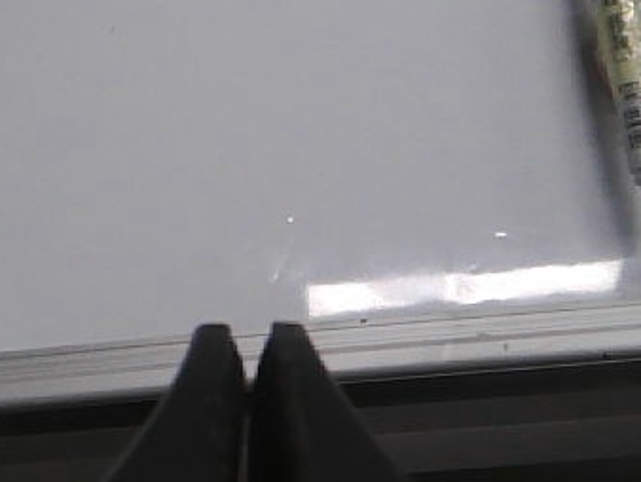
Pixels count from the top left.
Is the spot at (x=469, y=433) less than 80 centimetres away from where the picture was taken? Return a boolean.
true
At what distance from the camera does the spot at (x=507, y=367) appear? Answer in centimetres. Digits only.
34.2
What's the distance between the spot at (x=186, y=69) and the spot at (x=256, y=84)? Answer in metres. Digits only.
0.028
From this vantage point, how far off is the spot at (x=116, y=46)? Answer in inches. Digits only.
14.0
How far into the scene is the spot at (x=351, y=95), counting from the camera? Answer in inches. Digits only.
14.0
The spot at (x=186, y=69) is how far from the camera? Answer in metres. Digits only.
0.355
